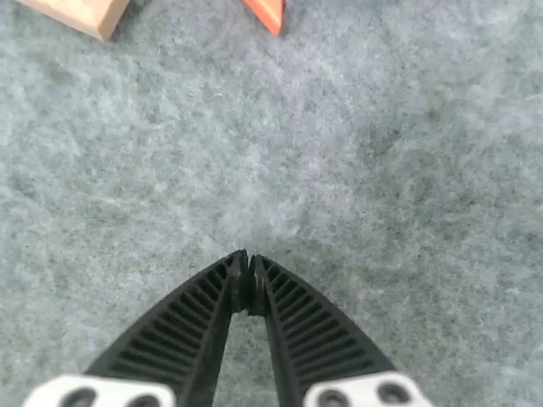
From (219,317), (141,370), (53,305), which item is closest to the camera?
(141,370)

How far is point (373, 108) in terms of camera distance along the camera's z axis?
0.466 ft

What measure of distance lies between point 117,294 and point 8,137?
61mm

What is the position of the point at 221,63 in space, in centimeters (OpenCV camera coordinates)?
(-2.1, -4.9, 13.4)

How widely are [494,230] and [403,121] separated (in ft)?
0.177

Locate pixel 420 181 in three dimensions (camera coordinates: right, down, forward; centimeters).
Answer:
(5.2, -0.8, 14.2)

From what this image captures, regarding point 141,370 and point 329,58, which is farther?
point 329,58

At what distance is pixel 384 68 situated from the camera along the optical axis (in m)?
0.144

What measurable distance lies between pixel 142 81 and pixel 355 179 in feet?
0.266

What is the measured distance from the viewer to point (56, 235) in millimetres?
123

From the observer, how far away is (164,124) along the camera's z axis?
13.0cm

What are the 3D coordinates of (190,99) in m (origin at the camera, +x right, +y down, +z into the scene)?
(-0.031, -0.036, 0.132)

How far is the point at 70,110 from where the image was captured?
0.412ft

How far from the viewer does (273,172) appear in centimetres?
13.4

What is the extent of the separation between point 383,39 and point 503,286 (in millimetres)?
103

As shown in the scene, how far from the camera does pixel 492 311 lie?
0.470 feet

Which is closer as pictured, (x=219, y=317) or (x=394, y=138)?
(x=219, y=317)

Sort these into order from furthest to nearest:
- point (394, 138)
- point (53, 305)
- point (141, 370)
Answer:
point (394, 138) → point (53, 305) → point (141, 370)

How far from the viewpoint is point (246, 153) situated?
0.133 metres

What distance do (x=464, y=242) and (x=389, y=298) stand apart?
0.036 m

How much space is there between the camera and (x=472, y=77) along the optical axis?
0.486ft

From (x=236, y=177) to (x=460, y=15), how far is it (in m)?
0.108

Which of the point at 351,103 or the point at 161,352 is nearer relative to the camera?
the point at 161,352
